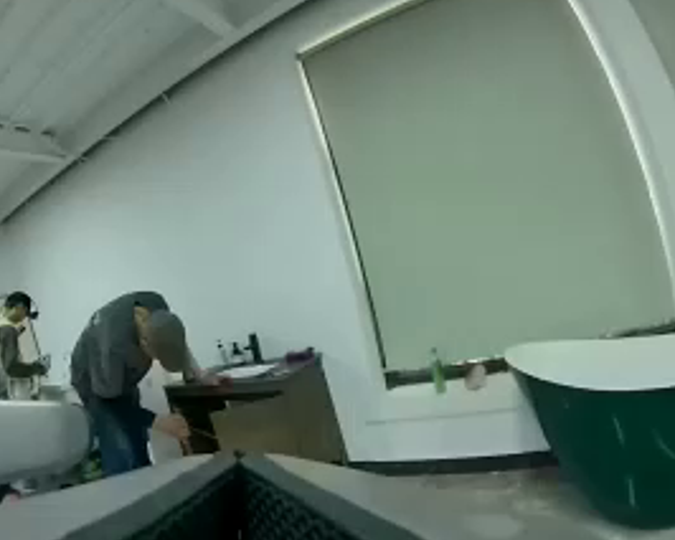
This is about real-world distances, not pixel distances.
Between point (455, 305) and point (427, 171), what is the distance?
0.73 meters

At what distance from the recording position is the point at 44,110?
228.8cm

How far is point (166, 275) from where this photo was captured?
8.406 ft

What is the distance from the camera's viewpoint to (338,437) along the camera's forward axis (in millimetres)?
2091

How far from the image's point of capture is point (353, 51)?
86.15 inches

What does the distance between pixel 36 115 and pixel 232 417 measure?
8.986 feet

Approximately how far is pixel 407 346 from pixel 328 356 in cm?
44.5

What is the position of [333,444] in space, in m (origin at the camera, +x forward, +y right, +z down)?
(2.011, 0.007, 0.951)

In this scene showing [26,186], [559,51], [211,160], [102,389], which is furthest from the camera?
[26,186]

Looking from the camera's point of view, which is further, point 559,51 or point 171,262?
point 171,262

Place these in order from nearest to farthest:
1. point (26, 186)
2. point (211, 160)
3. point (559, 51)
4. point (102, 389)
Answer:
point (102, 389)
point (559, 51)
point (211, 160)
point (26, 186)

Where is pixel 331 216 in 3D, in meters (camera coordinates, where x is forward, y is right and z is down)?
(2.114, -0.030, -0.292)

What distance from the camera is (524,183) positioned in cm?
193.6

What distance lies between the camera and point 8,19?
4.549ft

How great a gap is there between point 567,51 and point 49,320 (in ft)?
15.43

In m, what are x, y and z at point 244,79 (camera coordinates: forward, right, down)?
(2.266, -0.548, -1.227)

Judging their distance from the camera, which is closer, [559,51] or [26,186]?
[559,51]

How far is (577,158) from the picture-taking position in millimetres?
1836

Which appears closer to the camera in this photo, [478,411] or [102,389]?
[102,389]

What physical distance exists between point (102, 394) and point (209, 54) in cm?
214.5

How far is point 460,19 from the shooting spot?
1.97m

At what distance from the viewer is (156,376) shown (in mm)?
2483

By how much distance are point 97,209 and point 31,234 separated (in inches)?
52.81
